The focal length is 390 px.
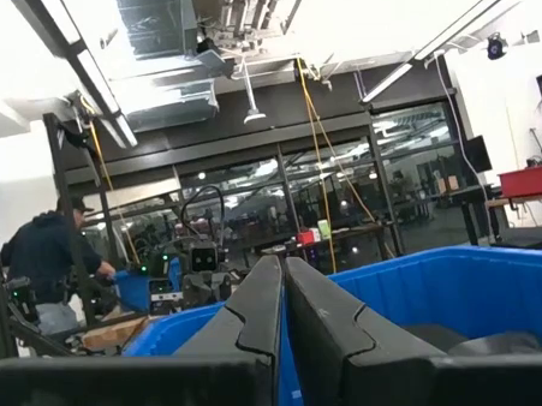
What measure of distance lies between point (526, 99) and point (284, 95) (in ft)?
9.42

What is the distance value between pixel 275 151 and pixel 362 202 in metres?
1.35

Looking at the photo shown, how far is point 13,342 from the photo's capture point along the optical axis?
68.8cm

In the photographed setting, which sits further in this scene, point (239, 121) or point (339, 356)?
point (239, 121)

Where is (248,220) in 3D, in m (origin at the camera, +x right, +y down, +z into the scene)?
(-0.313, 0.231, 5.231)

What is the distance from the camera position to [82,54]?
240.6 cm

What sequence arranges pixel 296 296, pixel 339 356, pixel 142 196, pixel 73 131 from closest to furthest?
pixel 339 356, pixel 296 296, pixel 73 131, pixel 142 196

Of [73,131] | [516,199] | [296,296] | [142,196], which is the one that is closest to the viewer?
[296,296]

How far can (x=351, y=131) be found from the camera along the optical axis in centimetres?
535.8

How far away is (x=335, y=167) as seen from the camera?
5.36 m

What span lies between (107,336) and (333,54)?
4.14 metres

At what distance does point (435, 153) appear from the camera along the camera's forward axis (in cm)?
537.2

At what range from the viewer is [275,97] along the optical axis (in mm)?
5351

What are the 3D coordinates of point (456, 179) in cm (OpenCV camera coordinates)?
(224.0, -28.6, 482.4)

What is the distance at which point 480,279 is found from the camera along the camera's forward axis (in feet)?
1.66

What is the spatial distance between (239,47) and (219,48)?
0.20 metres

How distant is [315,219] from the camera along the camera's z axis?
529.7 cm

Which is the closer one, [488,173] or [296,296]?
[296,296]

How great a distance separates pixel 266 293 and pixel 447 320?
20.97 inches

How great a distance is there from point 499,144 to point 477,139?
44.6 cm

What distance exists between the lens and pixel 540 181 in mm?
3459

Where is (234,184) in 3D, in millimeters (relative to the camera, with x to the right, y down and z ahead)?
(-493, -253, 5270)

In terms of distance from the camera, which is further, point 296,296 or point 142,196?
point 142,196
